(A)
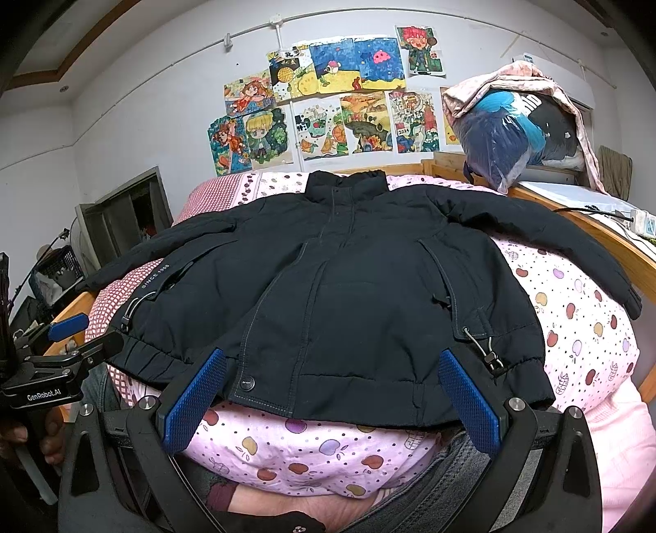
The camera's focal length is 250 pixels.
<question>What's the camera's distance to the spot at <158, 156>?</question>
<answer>around 1256 millimeters</answer>
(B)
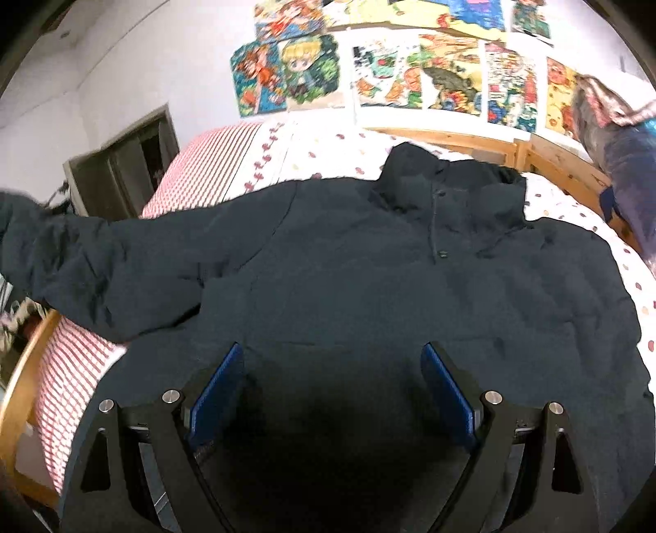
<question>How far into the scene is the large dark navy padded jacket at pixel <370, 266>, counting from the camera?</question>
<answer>around 242 millimeters</answer>
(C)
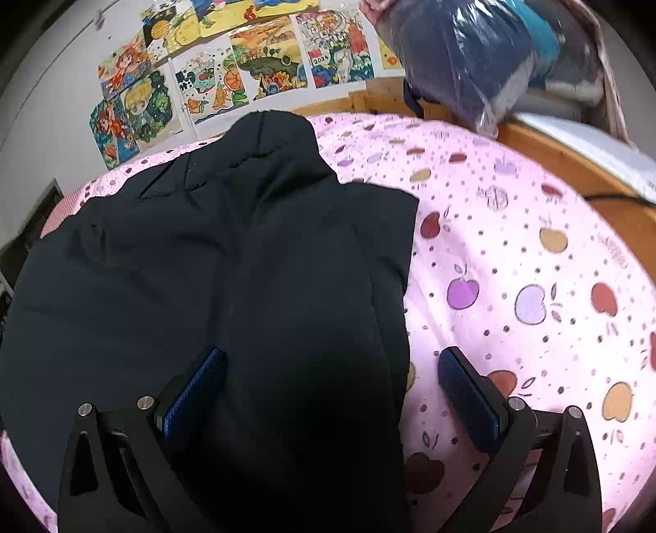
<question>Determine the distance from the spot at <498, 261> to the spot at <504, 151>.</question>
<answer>around 112 millimeters</answer>
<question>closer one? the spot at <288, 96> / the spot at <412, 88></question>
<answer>the spot at <412, 88></answer>
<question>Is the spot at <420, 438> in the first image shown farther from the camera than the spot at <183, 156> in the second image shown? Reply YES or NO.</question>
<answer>NO</answer>
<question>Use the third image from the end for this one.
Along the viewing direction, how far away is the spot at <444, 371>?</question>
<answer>around 100 millimeters</answer>
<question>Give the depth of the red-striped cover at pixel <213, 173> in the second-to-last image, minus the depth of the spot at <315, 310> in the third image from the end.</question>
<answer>163 millimeters</answer>
